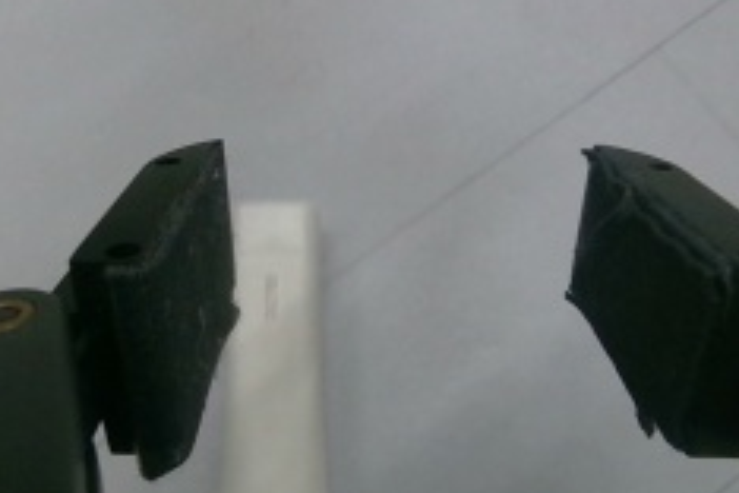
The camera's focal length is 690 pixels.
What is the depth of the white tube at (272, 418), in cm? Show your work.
Physical size: about 2.0 cm
Edge pixels: (225, 418), (320, 418)
Size in the image = 320 - 225 = 95 px
Distance from the camera = focal length * physical size / size in the image = 690 * 2.0 / 95 = 14.5 cm
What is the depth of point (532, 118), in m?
0.177
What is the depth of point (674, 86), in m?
0.177
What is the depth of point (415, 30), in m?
0.183
